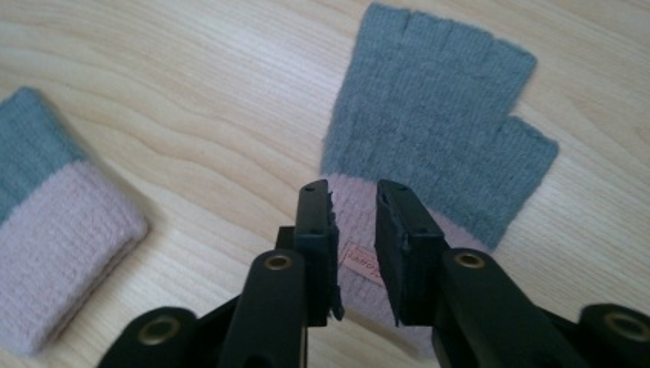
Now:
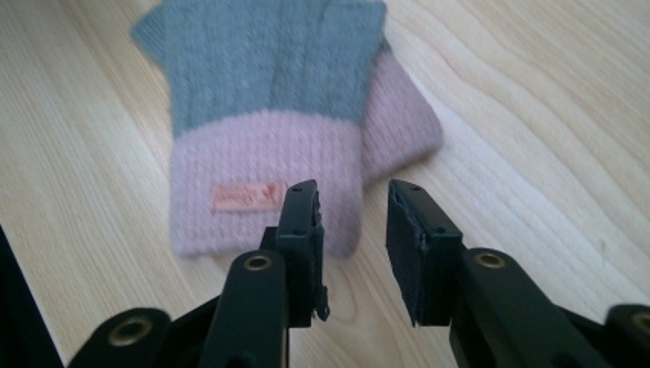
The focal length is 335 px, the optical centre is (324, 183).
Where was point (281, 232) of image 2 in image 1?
on the gripper
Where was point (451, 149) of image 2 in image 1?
[165, 221]
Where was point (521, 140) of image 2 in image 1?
[221, 188]
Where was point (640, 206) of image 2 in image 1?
hidden
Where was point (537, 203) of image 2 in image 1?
[246, 239]
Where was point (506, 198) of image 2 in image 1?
[221, 246]
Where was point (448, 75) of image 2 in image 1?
[147, 155]
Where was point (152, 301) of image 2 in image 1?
out of view
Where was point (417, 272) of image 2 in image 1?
on the gripper
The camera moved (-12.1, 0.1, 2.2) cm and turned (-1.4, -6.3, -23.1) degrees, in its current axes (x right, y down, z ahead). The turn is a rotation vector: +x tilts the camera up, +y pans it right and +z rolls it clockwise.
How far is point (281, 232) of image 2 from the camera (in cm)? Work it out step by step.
In image 1: it moves with the camera, so can't triangulate
Estimated depth: about 7.3 cm
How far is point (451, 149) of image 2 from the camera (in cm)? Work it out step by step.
In image 1: (165, 221)
Lens distortion: small
Corrected for the turn = (165, 221) rotated by (1.4, 6.3, 23.1) degrees = (207, 156)
Parallax in x = 207 - 451 = -244 px
Pixels from centre = 207 - 324 = -117 px
Depth = (focal length * move right - pixels from centre * move ahead) / parallax = (335 * (-12.1) - (-117) * 2.2) / (-244) = (-4053.5 - (-257.4)) / (-244) = -3796.1 / (-244) = 15.6 cm
